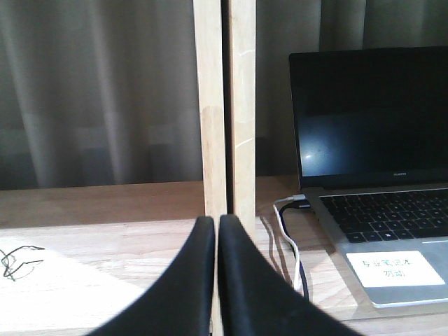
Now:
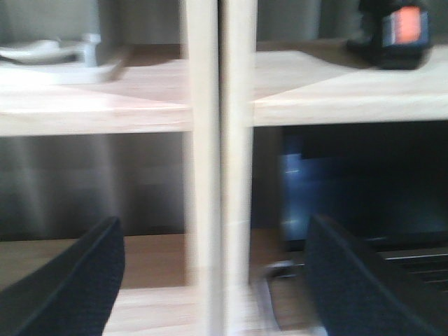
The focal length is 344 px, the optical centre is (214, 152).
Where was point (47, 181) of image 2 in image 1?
[49, 130]
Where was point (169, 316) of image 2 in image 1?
[173, 239]
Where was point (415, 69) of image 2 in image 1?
out of view
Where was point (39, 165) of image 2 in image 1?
[42, 111]
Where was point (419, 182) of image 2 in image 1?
[439, 116]
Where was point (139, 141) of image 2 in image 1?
[145, 87]
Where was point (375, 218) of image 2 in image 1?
[393, 155]
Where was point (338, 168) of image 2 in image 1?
[352, 99]
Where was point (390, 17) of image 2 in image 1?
out of view
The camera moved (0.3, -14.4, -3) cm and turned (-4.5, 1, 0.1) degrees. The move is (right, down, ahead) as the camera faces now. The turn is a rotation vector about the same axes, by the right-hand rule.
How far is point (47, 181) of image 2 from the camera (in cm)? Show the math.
Match in image 1: (49, 130)
Lens distortion: small
With the camera's turn undone = (49, 130) rotated by (4.5, -1, -0.1) degrees = (40, 103)
Disparity in y = 103 − 181 = -78 px
Pixels from centre = 103 − 152 = -49 px
Depth = (focal length × move down − pixels from centre × move ahead) / disparity = (344 × (-14.4) − (-49) × (-3)) / (-78) = (-4953.6 − 147) / (-78) = -5100.6 / (-78) = 65.4 cm
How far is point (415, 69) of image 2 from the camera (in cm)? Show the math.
Match in image 1: out of view, so can't triangulate
Depth by eye ≈ 32.5 cm
